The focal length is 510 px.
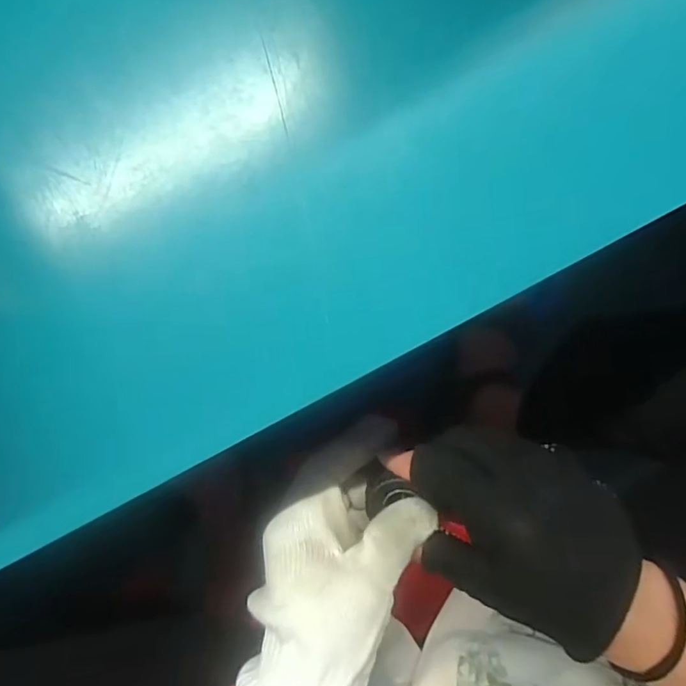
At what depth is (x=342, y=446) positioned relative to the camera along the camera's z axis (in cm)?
28.8

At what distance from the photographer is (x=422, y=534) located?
26.9 centimetres

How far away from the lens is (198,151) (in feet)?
1.387

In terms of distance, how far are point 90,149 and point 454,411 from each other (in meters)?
0.458

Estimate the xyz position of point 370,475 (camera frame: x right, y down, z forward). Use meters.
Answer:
(0.012, 0.073, 0.293)

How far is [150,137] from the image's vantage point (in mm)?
396

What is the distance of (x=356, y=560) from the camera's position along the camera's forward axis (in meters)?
0.256

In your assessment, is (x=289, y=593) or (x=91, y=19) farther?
(x=91, y=19)

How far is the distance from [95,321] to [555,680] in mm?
370

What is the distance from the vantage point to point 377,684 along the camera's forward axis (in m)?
0.318

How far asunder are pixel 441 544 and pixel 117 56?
1.291ft

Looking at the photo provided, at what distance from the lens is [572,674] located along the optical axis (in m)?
0.301

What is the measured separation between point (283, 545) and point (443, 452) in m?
0.090

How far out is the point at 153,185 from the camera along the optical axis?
404 mm

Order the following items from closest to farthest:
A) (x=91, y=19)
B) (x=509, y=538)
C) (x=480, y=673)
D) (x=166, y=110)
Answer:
(x=509, y=538), (x=480, y=673), (x=91, y=19), (x=166, y=110)

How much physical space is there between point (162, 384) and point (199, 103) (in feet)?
0.777

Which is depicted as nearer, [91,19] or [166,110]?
[91,19]

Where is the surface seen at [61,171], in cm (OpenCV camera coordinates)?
(-20.4, -12.4, 34.4)

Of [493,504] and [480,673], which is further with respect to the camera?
[480,673]

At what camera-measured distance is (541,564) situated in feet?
0.775

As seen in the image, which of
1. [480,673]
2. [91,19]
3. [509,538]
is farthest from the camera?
[91,19]

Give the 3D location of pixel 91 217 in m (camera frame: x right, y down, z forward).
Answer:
(-0.193, -0.097, 0.369)

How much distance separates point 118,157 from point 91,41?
0.262ft
